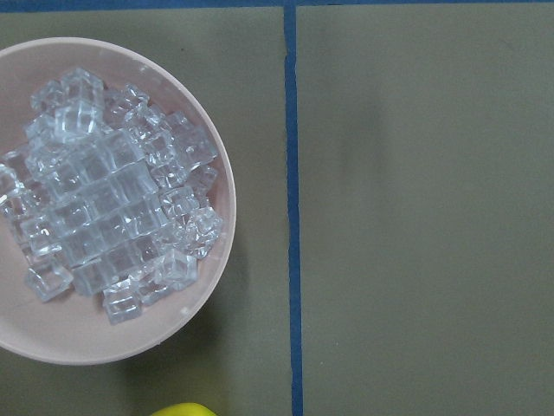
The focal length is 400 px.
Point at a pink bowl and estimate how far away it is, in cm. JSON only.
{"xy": [67, 329], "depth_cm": 28.8}
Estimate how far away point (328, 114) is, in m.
0.338
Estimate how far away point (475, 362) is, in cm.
36.0
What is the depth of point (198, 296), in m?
0.262
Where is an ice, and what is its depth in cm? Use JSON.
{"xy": [48, 277], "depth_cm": 29.7}
